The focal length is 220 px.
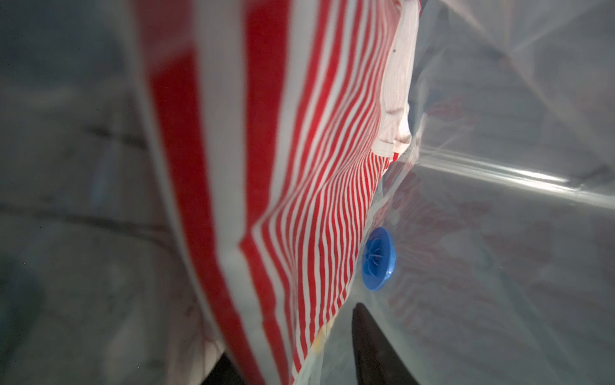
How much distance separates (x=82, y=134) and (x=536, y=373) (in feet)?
2.12

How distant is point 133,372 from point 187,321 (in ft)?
0.06

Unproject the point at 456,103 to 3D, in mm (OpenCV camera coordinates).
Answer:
(310, -172, 449)

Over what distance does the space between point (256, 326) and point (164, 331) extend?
2.8 centimetres

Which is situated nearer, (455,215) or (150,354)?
(150,354)

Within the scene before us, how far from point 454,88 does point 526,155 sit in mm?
234

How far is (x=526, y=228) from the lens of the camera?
0.48 m

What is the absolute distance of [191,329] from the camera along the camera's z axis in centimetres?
7.8

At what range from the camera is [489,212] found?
51.4cm

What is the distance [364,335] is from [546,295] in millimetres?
593

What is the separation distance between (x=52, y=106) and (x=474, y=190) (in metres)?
0.69

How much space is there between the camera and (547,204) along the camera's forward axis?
19.53 inches

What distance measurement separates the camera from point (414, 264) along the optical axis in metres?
0.50

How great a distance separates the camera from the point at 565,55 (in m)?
0.32

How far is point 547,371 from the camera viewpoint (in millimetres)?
384

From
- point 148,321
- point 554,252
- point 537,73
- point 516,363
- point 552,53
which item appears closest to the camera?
point 148,321

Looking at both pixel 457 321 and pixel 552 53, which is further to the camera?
pixel 457 321

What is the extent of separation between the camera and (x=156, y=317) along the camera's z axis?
0.209ft

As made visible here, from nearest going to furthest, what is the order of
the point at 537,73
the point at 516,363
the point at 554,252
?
the point at 537,73
the point at 516,363
the point at 554,252

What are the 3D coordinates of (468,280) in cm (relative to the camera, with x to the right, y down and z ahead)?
(34.6, 17.7, 46.5)

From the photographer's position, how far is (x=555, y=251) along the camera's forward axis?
0.46m

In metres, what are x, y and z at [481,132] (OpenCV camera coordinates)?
(0.386, -0.125, 0.479)

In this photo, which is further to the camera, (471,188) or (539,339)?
(471,188)
